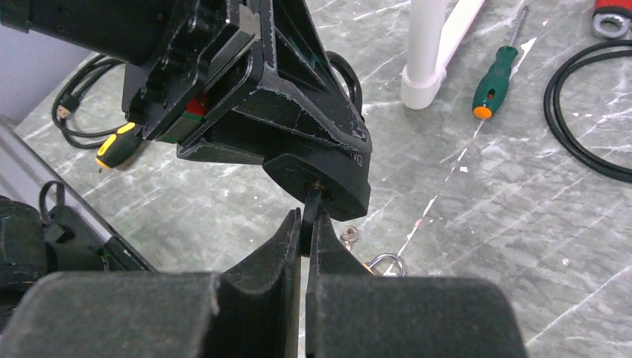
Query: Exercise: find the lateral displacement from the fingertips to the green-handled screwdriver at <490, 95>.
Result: Right by 0.168 m
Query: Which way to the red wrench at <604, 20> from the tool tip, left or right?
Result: Right
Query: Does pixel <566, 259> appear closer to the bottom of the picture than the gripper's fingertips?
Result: Yes
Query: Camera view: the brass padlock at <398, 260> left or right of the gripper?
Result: Right
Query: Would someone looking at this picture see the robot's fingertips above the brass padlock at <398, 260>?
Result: Yes
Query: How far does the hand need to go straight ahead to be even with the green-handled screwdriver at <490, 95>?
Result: 0.179 m
